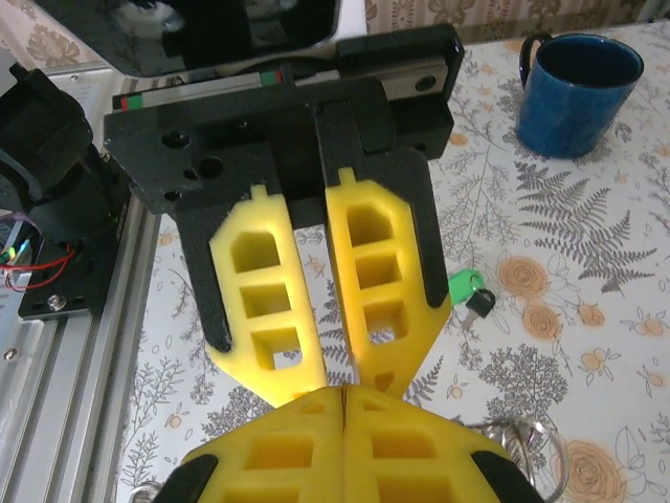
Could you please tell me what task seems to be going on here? Possibly picking up items from a table
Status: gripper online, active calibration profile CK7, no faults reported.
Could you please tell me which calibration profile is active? CK7
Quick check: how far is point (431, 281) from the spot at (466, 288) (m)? 0.241
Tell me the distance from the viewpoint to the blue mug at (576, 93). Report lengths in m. 0.346
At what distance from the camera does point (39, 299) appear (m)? 0.348
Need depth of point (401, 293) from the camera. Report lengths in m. 0.105
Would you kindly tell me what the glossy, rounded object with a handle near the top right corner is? A mug
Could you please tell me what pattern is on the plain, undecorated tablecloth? The tablecloth isn't plain; it's printed with flowers and leafy plants.
